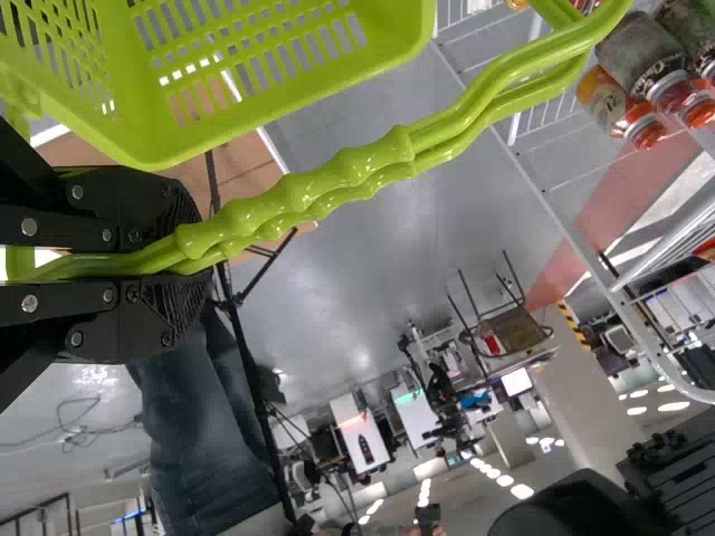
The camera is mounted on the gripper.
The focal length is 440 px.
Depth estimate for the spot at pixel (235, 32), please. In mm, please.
341

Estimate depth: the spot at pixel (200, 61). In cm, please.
35.0

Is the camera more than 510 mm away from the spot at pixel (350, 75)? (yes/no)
no

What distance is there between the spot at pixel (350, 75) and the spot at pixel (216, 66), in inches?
4.3

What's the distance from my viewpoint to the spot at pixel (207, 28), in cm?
34.2

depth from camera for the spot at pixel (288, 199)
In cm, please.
14.4

